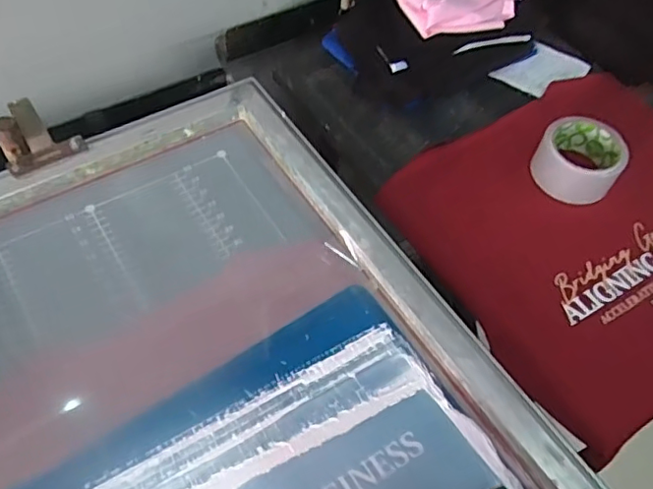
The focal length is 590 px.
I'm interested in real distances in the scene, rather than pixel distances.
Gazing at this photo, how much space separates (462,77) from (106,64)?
44.4cm

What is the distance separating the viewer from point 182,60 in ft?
2.639

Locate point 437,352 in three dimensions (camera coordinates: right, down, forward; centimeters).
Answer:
(10.3, 10.1, 55.1)

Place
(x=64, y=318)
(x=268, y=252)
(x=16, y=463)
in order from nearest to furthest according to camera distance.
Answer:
(x=16, y=463) < (x=64, y=318) < (x=268, y=252)

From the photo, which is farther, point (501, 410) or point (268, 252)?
point (268, 252)

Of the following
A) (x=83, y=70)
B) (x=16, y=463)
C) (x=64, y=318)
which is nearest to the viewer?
(x=16, y=463)

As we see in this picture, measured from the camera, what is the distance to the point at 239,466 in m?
0.498

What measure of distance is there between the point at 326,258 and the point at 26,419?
0.313 metres

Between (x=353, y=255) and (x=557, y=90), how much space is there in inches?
15.37

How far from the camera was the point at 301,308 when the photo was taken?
585 mm

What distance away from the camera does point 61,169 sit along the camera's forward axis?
641 mm

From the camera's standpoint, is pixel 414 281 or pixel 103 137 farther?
pixel 103 137

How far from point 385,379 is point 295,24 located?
530 mm

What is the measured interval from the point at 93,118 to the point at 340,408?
0.423 metres

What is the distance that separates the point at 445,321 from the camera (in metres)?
0.555

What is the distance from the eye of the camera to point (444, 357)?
1.791ft

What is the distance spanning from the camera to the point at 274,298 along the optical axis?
23.28 inches

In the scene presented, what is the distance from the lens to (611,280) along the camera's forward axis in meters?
0.624

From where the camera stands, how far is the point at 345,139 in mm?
715

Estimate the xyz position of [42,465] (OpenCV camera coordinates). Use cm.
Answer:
(-23.8, 18.5, 49.0)

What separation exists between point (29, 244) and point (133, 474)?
26.7 cm

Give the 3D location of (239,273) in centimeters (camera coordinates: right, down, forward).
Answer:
(-8.9, 3.0, 60.9)
